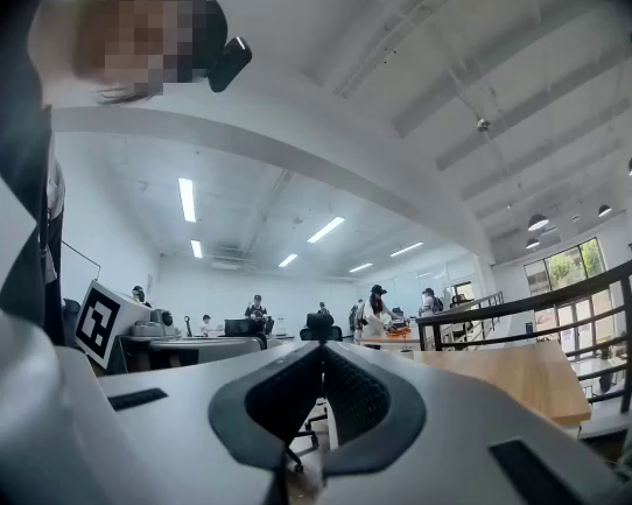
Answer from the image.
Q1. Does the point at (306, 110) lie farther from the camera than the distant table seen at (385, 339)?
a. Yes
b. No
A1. b.

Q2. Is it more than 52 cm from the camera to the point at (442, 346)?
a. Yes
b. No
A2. a.

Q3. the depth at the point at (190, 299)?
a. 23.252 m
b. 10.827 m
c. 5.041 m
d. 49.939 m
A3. c.

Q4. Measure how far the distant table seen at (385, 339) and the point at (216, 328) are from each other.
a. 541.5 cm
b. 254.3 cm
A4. a.

